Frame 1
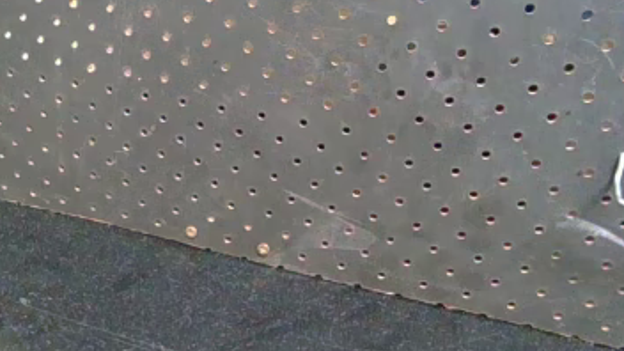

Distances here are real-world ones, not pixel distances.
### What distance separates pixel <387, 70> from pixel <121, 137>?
0.177 meters

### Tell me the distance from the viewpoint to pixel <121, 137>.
0.376 meters

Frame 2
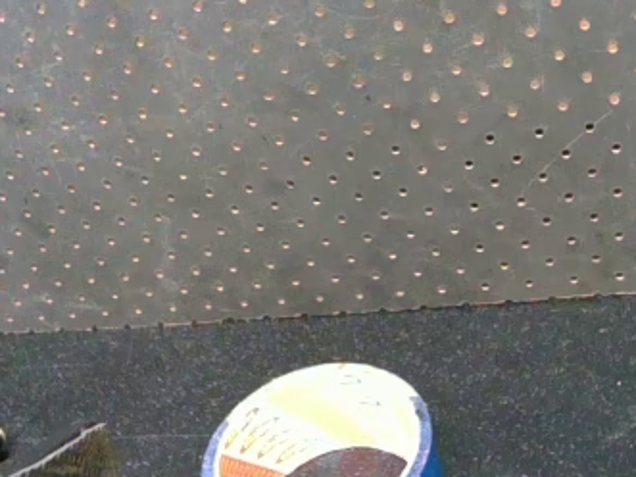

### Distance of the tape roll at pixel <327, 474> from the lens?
0.291 meters

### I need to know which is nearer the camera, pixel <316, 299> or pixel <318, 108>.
pixel <318, 108>

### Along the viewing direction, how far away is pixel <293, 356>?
0.375 meters

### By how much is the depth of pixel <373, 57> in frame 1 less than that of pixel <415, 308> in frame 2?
0.051 meters

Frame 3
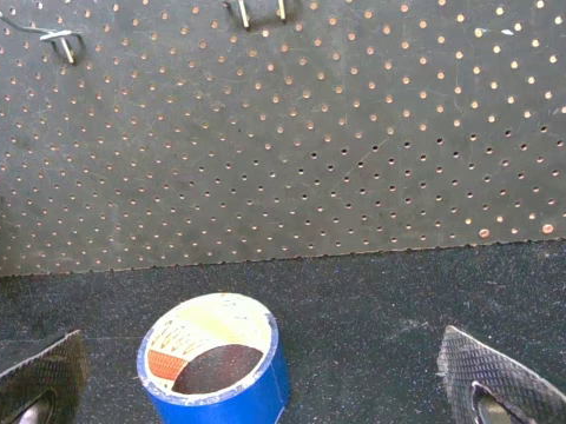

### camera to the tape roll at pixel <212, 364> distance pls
0.283 meters

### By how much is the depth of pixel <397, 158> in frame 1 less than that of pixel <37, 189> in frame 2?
0.068 meters

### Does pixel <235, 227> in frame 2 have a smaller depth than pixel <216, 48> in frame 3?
nope

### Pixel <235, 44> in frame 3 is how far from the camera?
0.300 meters

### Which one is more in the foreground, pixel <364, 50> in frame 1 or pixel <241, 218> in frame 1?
pixel <364, 50> in frame 1

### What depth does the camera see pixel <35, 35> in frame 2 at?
0.370 meters

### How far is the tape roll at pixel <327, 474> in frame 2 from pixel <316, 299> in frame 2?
0.129 meters

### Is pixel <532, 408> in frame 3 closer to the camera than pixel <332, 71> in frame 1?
yep

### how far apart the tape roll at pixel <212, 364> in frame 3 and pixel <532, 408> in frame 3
0.248 meters

